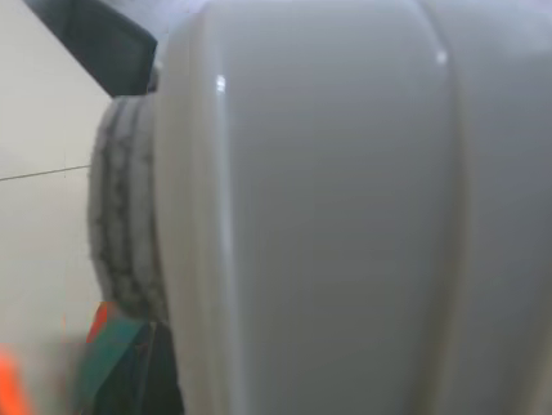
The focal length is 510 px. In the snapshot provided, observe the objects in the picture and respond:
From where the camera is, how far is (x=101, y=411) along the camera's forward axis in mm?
63

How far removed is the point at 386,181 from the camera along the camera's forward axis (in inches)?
2.05

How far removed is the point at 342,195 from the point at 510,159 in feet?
0.056

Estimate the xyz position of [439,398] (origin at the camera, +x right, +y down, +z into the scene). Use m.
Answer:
(0.017, 0.021, 0.054)

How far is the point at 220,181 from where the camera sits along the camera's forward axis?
0.050m

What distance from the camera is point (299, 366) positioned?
0.171 ft

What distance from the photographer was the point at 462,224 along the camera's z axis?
53mm

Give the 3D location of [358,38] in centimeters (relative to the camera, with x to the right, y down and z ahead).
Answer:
(0.9, -1.8, 5.7)

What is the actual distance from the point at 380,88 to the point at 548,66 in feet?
0.059

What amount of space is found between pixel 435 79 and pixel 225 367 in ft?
0.120

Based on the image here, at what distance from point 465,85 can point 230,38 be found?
0.025 meters

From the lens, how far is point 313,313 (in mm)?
51

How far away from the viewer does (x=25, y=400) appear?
0.255 meters

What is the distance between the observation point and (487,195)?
0.171 feet

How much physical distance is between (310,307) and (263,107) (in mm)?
21

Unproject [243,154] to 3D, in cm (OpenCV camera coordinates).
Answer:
(-0.3, -0.5, 5.0)

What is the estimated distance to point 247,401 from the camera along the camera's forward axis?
0.052m
